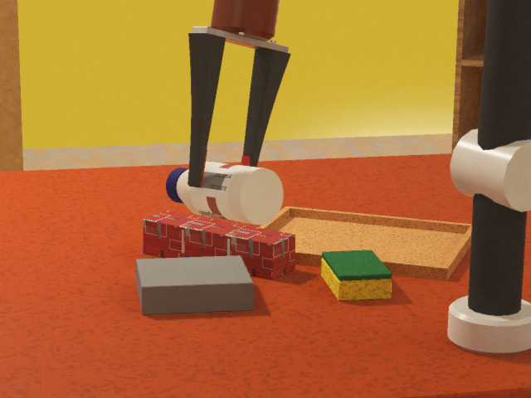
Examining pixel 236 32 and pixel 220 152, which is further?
pixel 220 152

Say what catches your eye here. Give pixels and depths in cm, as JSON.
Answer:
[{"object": "box", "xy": [220, 240], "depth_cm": 153.8}, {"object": "tray", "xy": [380, 235], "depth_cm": 168.2}]

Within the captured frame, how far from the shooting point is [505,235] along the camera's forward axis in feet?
4.20

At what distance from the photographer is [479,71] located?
367.9 centimetres

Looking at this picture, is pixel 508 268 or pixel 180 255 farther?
pixel 180 255

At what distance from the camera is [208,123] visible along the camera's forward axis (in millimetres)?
1081

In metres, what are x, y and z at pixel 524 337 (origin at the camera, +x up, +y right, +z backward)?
(-0.132, 0.248, -1.293)

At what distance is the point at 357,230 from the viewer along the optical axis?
170.3 cm

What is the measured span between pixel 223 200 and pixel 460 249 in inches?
22.88

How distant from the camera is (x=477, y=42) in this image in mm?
3621

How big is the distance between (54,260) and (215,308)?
0.26m

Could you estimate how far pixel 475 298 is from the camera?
1.31m

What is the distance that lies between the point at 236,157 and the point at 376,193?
406.3 cm

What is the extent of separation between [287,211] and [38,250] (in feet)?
1.09

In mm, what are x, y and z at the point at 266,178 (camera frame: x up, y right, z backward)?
(16, 1, -1068)

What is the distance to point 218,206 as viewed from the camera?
107.5 centimetres

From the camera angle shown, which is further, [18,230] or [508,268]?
[18,230]

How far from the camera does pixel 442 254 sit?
1.61 m
